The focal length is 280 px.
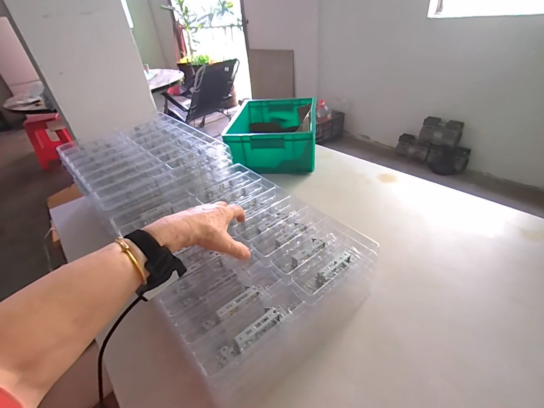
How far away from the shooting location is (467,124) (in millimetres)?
2261

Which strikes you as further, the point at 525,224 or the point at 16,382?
the point at 525,224

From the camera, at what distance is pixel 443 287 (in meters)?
0.566

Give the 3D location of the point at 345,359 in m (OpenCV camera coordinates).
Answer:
(0.123, 0.259, 0.461)

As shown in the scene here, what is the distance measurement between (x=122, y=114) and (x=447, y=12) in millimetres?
2533

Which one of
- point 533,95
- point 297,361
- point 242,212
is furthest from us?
point 533,95

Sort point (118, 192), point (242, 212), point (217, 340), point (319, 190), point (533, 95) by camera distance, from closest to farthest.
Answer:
1. point (217, 340)
2. point (242, 212)
3. point (118, 192)
4. point (319, 190)
5. point (533, 95)

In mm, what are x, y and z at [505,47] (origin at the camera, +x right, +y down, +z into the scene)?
(1647, -1106, 1950)

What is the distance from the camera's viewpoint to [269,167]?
0.953 meters

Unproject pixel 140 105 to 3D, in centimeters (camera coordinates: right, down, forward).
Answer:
(-94.4, -70.7, 199.2)

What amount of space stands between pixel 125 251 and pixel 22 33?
6.235 ft

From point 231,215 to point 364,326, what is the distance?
0.320 m

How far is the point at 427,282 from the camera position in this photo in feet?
1.900

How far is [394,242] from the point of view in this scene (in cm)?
69.1

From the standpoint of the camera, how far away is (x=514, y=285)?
546 mm

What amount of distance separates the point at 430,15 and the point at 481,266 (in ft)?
7.610

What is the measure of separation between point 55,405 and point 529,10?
295.7cm

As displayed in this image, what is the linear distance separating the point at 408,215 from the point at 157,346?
668mm

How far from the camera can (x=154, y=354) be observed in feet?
1.509

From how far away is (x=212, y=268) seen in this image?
486 mm

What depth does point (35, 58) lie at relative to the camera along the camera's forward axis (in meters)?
1.573

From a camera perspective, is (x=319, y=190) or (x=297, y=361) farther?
(x=319, y=190)

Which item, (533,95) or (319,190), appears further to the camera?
(533,95)
